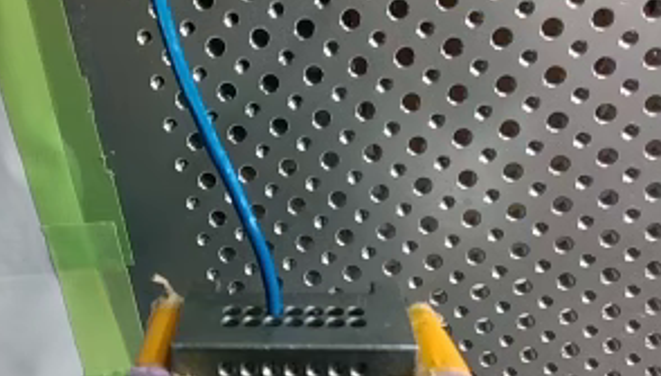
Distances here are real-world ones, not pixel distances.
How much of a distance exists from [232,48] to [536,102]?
0.13m

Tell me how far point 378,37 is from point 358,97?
0.03 meters

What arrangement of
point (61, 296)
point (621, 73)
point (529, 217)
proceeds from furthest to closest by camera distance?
point (61, 296) → point (529, 217) → point (621, 73)

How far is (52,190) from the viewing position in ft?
1.04

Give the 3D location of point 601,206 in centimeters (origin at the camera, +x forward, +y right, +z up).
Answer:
(31.3, 12.1, -0.8)

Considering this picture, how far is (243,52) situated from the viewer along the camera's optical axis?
0.30 m

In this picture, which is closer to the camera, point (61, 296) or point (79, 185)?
point (79, 185)

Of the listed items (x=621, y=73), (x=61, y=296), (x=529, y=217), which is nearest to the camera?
(x=621, y=73)

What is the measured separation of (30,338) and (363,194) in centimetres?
19.5

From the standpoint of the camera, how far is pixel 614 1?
0.28 m

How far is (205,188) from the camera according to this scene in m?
0.32

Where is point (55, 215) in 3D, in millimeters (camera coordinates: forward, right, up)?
(323, -134, -13)

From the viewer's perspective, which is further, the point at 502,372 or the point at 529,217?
the point at 502,372

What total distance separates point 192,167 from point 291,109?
5.5 cm

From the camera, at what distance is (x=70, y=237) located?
0.33 meters

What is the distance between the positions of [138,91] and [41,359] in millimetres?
161

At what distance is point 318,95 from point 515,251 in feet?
0.39

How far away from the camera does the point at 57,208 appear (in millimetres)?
321

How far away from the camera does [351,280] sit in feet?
1.10

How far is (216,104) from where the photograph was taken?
306 millimetres

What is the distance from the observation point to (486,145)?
0.31 metres

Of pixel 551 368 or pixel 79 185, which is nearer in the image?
pixel 79 185

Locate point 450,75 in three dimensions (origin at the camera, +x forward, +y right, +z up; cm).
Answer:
(29.6, 5.1, 4.8)
